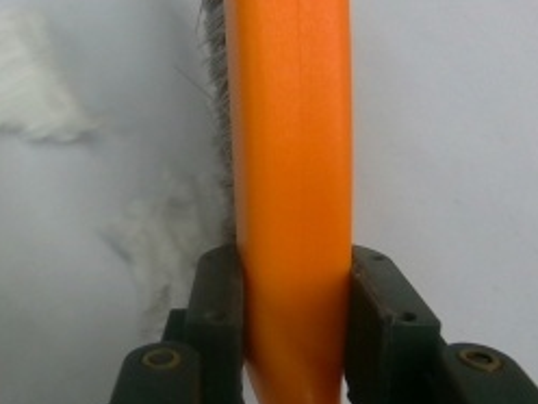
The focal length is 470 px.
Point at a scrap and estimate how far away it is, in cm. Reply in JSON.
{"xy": [161, 240], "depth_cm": 15.8}
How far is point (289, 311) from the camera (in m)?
0.089
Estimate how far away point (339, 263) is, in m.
0.089
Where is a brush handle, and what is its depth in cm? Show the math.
Pixel: (293, 216)
Opposite edges: (244, 260), (350, 255)
Apparent size = √((350 - 244)² + (260 - 255)²) = 106 px
Actual size ≈ 2.0 cm
Depth = focal length × actual size / apparent size = 470 × 2.0 / 106 = 8.9 cm
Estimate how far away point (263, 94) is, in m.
0.082
